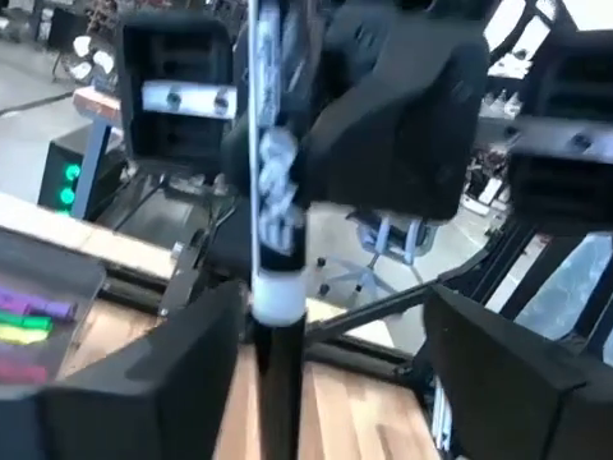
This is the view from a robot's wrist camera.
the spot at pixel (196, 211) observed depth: 106.5 inches
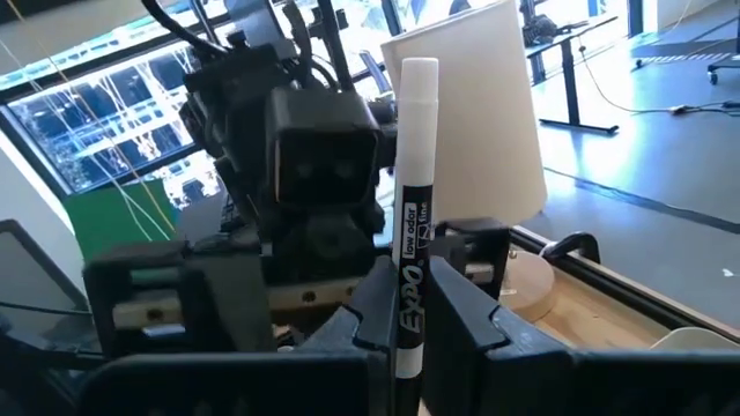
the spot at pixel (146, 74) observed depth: 110.1 inches
